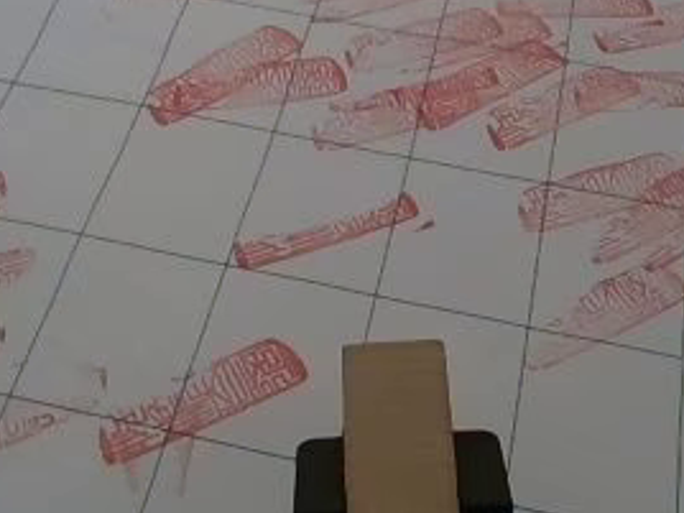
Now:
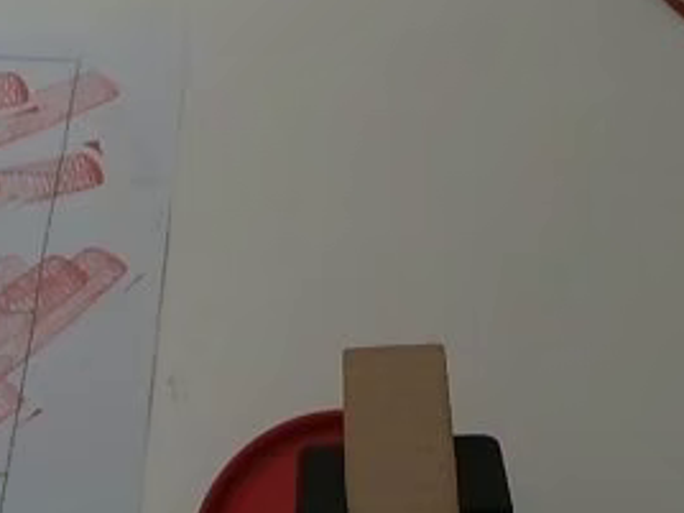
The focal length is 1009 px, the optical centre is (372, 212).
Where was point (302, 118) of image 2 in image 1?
out of view
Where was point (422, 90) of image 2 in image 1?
out of view
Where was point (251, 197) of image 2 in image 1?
out of view
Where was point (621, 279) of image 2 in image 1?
out of view
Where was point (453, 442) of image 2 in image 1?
on the gripper
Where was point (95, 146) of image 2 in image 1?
out of view
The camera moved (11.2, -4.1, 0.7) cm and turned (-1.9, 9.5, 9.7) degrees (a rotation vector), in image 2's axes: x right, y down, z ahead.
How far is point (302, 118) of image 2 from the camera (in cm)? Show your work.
Same point in image 1: out of view, so can't triangulate
Estimated depth ≈ 27.5 cm
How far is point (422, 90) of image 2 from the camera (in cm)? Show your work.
Same point in image 1: out of view, so can't triangulate
Estimated depth ≈ 28.3 cm
